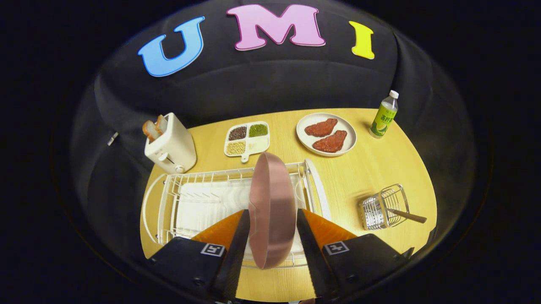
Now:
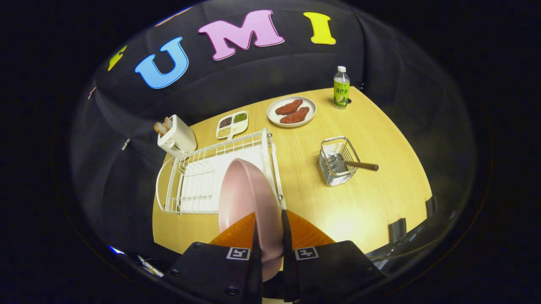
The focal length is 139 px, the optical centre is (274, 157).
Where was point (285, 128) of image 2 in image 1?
[321, 156]
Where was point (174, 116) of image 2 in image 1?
[170, 115]
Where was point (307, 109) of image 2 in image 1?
[344, 133]
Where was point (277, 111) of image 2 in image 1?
[308, 130]
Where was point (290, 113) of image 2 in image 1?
[324, 136]
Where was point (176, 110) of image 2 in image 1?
[174, 107]
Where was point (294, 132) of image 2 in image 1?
[331, 163]
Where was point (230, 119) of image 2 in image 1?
[243, 129]
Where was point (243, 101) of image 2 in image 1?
[262, 108]
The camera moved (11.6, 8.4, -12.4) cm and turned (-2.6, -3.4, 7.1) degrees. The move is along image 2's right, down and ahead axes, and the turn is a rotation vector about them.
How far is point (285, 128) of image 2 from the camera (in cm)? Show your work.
In image 1: (321, 156)
Lens distortion: too large to triangulate
Depth ≈ 52.5 cm
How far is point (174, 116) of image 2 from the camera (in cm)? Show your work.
In image 1: (170, 115)
Lens distortion: too large to triangulate
Depth ≈ 51.9 cm
